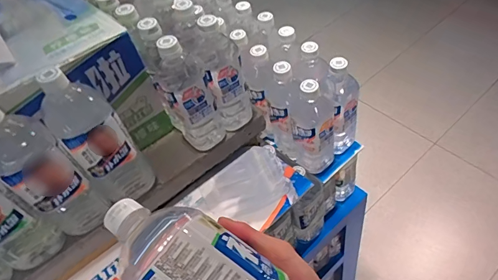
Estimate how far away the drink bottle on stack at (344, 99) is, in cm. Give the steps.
Opposite edges: (338, 56), (350, 146)
Physical size ≈ 17.1 cm
Apparent size = sqrt((350 - 338)^2 + (146 - 56)^2) = 91 px
Focal length ≈ 370 px
Depth = focal length * physical size / apparent size = 370 * 17.1 / 91 = 69.5 cm
